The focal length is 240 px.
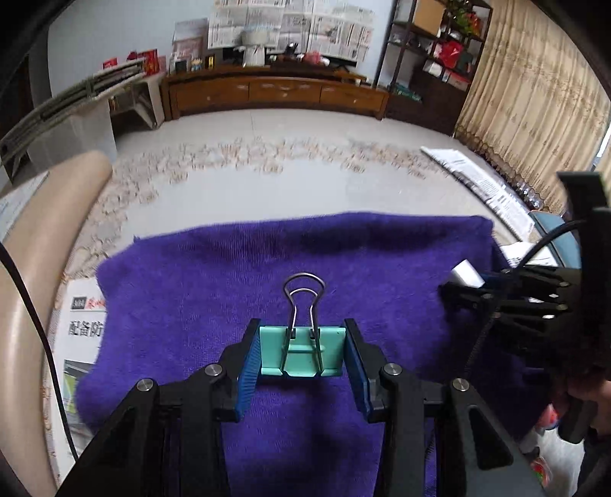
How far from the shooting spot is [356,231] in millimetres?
172

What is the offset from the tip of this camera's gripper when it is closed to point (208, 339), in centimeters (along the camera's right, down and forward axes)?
(-5.8, 1.0, 0.2)

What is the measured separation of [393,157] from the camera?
33.2cm

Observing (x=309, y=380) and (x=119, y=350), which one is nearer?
(x=119, y=350)

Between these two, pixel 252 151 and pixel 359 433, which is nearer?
pixel 359 433

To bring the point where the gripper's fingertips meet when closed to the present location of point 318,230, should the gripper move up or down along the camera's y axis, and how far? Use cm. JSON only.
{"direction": "up", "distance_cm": 6.0}

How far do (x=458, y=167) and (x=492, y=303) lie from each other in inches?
15.29

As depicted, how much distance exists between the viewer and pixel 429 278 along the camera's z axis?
7.24 inches

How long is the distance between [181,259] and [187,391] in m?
0.102

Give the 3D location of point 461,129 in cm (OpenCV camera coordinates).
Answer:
(178.5, -153.3, 185.9)

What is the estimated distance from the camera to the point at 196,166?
0.255 m

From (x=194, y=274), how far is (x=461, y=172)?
1.554 ft

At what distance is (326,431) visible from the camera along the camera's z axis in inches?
4.35

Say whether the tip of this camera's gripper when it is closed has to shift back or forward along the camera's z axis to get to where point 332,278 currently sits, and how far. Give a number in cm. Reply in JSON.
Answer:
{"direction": "forward", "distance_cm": 4.1}

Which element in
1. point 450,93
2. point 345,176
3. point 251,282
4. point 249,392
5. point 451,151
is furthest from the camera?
point 450,93

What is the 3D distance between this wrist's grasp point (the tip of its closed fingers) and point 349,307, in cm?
4.5

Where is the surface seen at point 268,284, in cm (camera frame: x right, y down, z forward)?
(-2.3, 1.2, 15.9)

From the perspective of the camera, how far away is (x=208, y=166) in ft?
0.838

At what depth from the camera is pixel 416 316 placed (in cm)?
16.1

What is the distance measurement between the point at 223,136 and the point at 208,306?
1368mm

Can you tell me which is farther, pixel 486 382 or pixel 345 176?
pixel 345 176

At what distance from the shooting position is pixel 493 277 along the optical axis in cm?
15.3

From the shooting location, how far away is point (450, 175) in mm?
341

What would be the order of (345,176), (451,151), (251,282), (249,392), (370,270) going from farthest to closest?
(451,151) → (345,176) → (370,270) → (251,282) → (249,392)

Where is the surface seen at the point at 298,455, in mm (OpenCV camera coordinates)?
(-2, 105, 100)

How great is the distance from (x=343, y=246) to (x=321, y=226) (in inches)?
0.98

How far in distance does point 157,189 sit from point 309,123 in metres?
1.484
